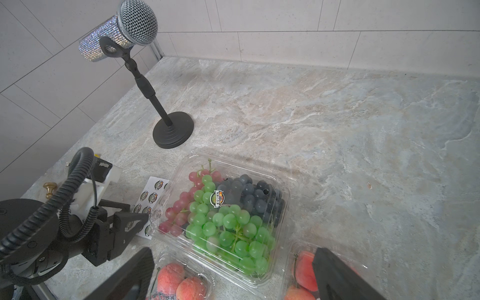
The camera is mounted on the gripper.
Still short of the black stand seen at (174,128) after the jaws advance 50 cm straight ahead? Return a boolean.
False
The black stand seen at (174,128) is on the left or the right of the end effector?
Left.
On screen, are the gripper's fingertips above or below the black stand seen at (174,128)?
Below.
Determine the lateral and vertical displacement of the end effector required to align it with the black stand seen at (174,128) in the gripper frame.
16.0 cm left, 4.4 cm down.
